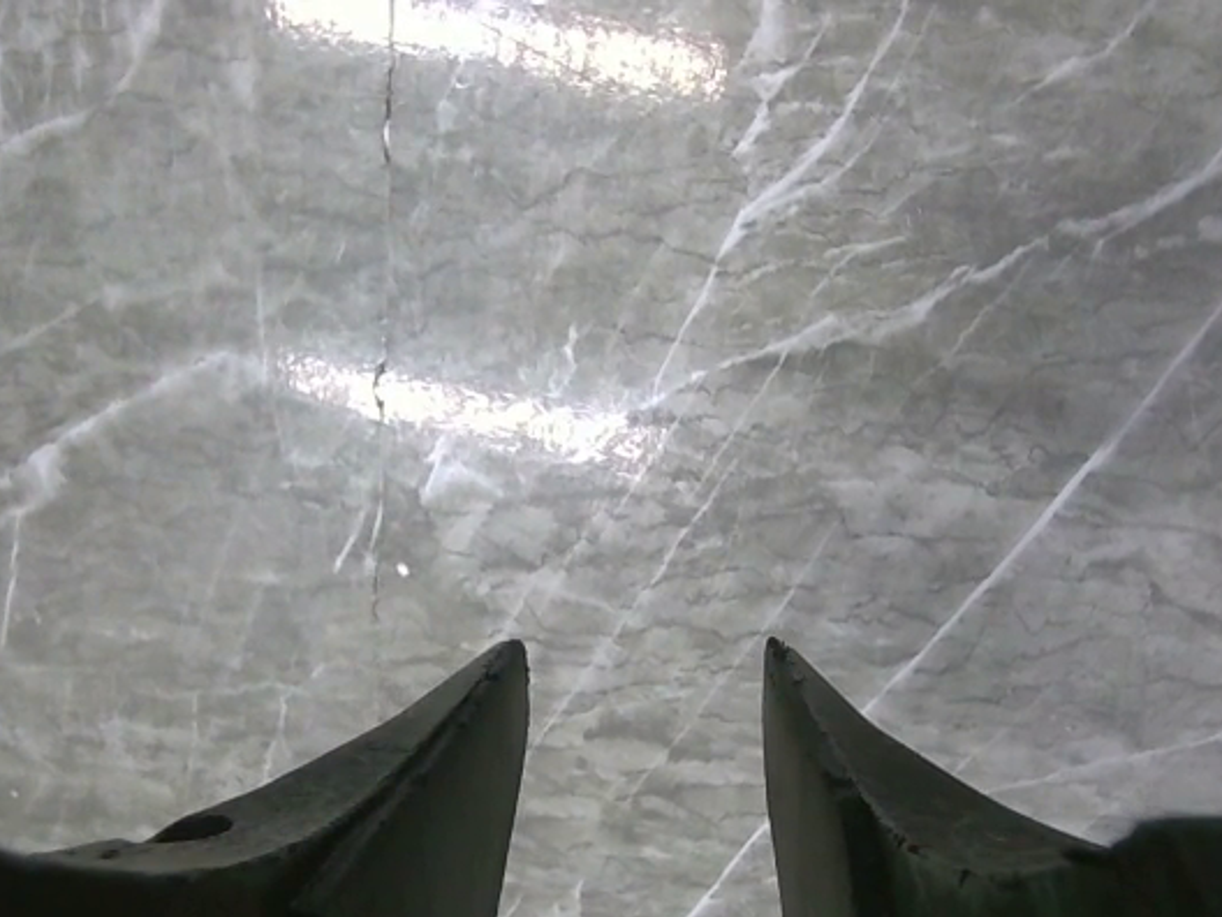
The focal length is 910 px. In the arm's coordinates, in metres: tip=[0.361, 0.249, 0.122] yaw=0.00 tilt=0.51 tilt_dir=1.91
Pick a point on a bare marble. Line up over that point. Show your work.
Bare marble: pixel (679, 348)
Spot straight below the gripper: (731, 469)
Offset right in the image ~ -0.014 m
Offset up in the image ~ 0.032 m
Image right, in the arm's axes = (cos(yaw), sin(yaw)) = (cos(0.00), sin(0.00)) = (1.000, 0.000)
Image up, in the arm's axes = (-sin(yaw), cos(yaw)) = (0.000, 1.000)
Move = offset right * image right + offset up * image up = -0.014 * (1.000, 0.000) + 0.032 * (0.000, 1.000) = (-0.014, 0.032) m
Target = tip + move = (0.361, 0.249) + (-0.014, 0.032) = (0.347, 0.281) m
Distance to move = sqrt((-0.014)**2 + 0.032**2) = 0.035 m
Lined up before the move (within 0.02 m)? 0.035 >= 0.02, so no
